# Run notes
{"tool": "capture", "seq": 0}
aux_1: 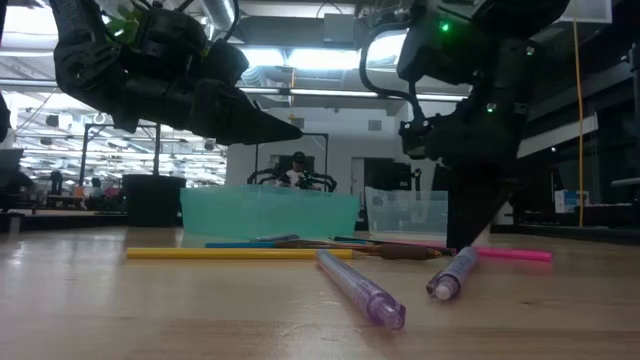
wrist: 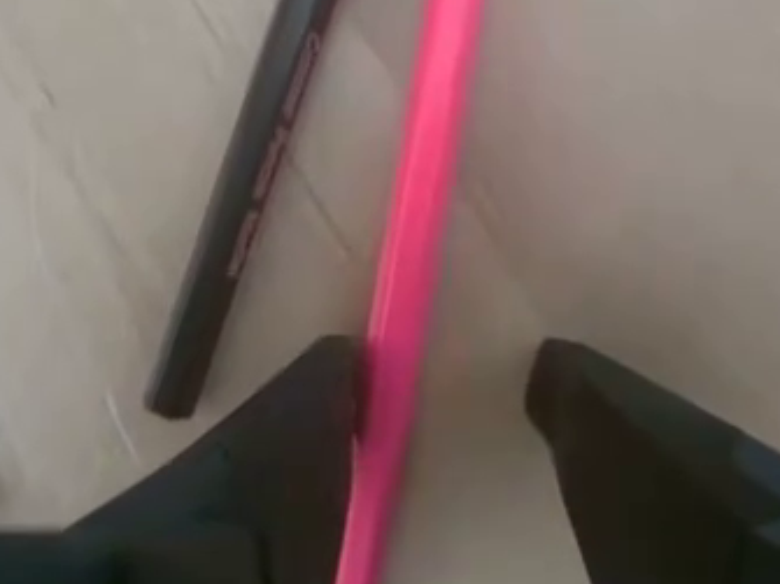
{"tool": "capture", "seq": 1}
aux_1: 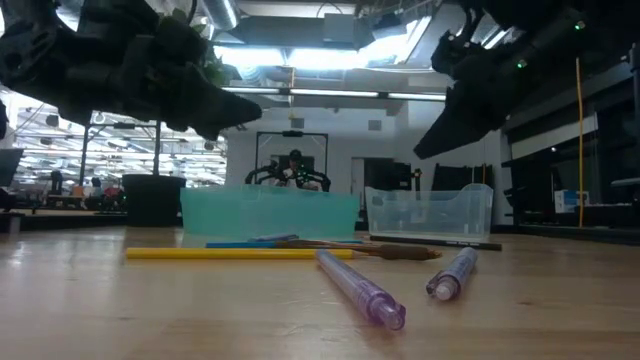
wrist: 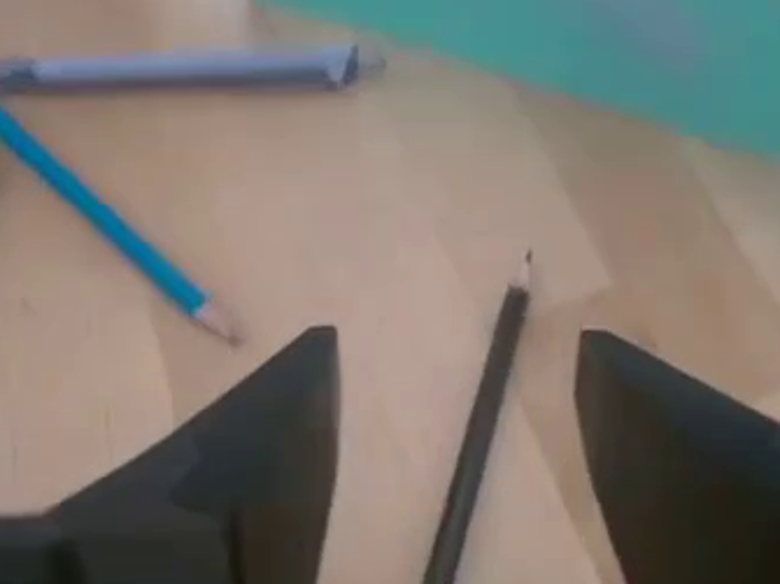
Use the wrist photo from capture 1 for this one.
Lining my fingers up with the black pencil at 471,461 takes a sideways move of 0.4 inches to the right.
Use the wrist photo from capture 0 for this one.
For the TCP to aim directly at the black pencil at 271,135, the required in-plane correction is 1.1 inches to the left and 1.3 inches up.
